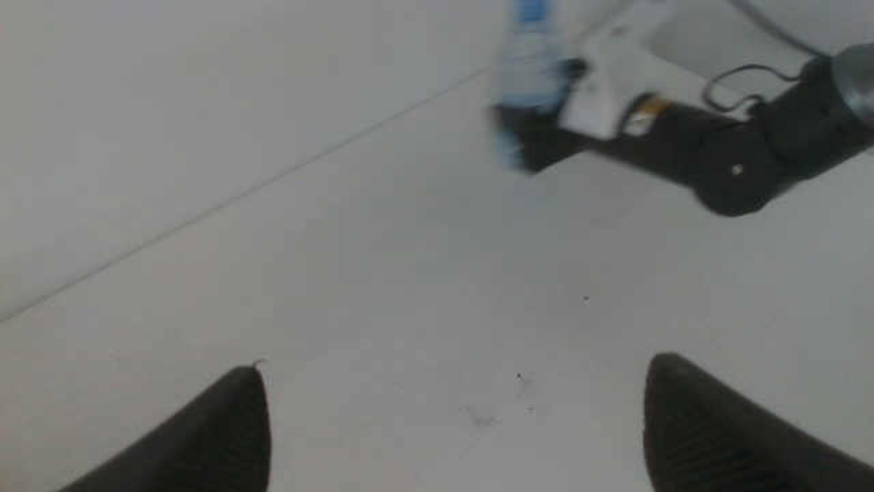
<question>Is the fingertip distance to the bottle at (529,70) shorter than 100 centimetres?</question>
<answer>yes</answer>
